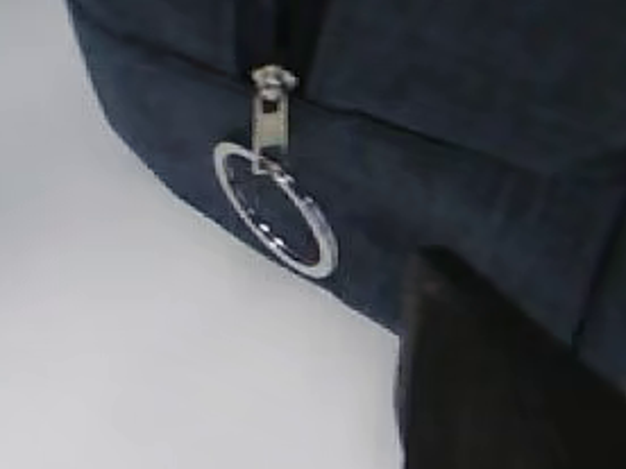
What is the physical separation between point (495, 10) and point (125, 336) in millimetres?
149

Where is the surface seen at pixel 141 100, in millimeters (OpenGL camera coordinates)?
(-33, 25, -211)

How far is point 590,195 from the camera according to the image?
0.555 feet

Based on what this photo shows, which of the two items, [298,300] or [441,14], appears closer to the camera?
[441,14]

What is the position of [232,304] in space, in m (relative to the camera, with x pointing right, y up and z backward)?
(-0.019, -0.016, -0.265)

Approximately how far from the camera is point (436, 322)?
0.362 feet

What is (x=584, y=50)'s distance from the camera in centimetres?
13.7

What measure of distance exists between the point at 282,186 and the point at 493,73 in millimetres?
62

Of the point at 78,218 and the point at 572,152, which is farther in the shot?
the point at 78,218

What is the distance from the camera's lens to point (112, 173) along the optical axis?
0.276 metres

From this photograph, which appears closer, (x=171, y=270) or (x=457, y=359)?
(x=457, y=359)

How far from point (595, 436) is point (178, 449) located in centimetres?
17.3

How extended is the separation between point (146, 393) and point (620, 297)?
11.1 centimetres

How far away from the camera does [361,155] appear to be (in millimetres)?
182

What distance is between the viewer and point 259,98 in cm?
18.1

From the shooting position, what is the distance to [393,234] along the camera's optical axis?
7.91 inches

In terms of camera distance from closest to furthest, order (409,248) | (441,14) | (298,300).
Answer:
(441,14) → (409,248) → (298,300)

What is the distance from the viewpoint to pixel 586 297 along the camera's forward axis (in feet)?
0.629

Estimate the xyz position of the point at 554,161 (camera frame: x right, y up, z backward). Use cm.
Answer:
(3.3, 1.0, -16.0)

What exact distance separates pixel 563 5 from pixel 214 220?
0.443ft

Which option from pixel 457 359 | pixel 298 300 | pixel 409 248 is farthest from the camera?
pixel 298 300

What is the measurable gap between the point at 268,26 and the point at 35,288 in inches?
4.98

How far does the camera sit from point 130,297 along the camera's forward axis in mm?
264
